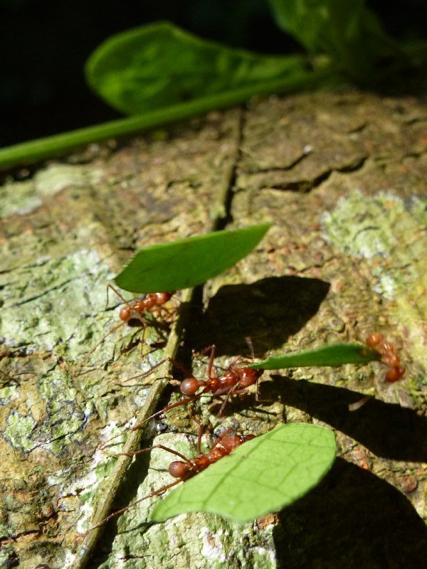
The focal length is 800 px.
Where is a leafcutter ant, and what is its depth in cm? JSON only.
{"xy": [187, 463], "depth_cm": 6.2}
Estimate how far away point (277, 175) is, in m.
0.08
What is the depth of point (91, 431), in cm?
6.4
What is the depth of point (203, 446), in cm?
6.4
